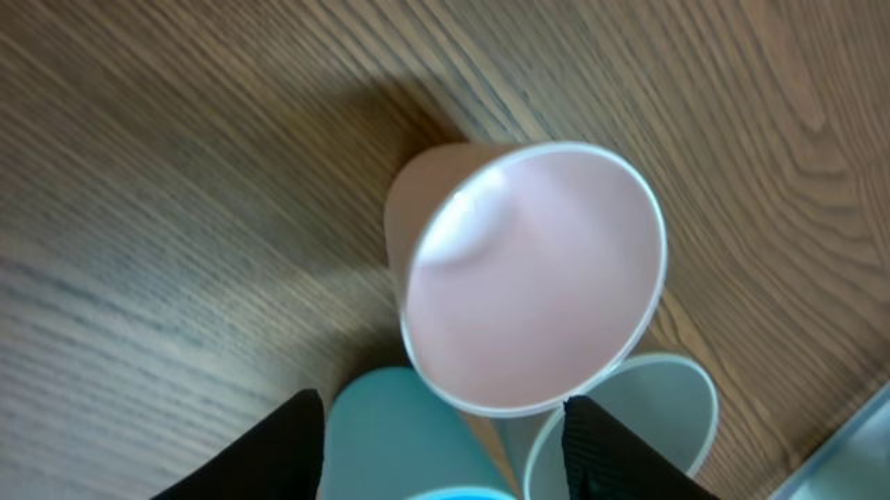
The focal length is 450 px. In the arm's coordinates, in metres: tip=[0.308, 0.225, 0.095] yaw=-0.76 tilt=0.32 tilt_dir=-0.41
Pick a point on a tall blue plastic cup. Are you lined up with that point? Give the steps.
Tall blue plastic cup: at (406, 452)
Where the gripper would land: (418, 356)
Gap right in the image ~ 0.001 m
Gap up in the image ~ -0.052 m
Image right, in the arm's axes = (cos(yaw), sin(yaw)) = (cos(-0.76), sin(-0.76)) = (0.725, -0.689)
Image up, in the arm's axes = (-sin(yaw), cos(yaw)) = (0.689, 0.725)
Move = gap right * image right + gap up * image up = 0.001 * (0.725, -0.689) + (-0.052) * (0.689, 0.725) = (-0.035, -0.038) m
New position = tip + move = (0.308, 0.225) + (-0.035, -0.038) = (0.273, 0.187) m
Length of the move = sqrt((-0.035)**2 + (-0.038)**2) = 0.052 m
Lined up (within 0.02 m)? 0.052 >= 0.02, so no
